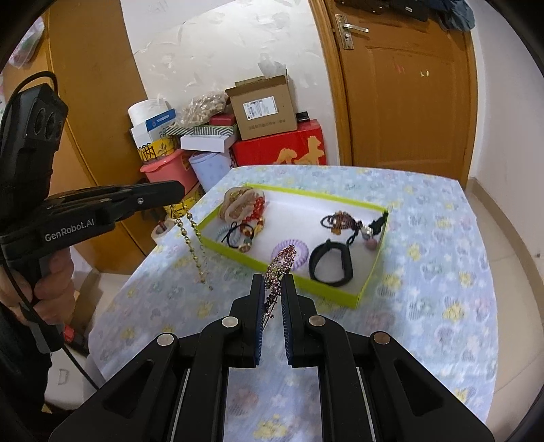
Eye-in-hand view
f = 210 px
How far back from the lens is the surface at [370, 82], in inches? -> ~27 inches
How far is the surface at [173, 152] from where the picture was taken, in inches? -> ~33 inches
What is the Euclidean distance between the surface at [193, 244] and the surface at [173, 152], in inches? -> ~26 inches
